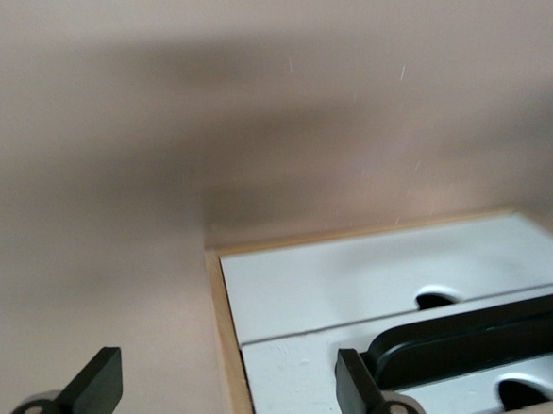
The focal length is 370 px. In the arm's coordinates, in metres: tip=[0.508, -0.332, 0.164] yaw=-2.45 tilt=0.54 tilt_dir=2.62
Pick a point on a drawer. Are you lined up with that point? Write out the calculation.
Drawer: pixel (317, 287)
Spot straight below the gripper: (196, 181)
Offset right in the picture ~ 0.084 m
Offset up in the picture ~ -0.071 m
Picture right, in the arm's axes = (cos(yaw), sin(yaw)) = (cos(-2.45), sin(-2.45)) = (-0.770, -0.638)
Picture up, in the arm's axes = (-sin(yaw), cos(yaw)) = (0.638, -0.770)
Move = offset right * picture right + offset up * picture up = 0.084 * (-0.770, -0.638) + (-0.071) * (0.638, -0.770) = (-0.110, 0.001) m
Target = tip + move = (0.508, -0.332) + (-0.110, 0.001) = (0.398, -0.331) m
Distance to move = sqrt((-0.110)**2 + 0.001**2) = 0.110 m
Lined up (within 0.02 m)? 0.110 >= 0.02, so no
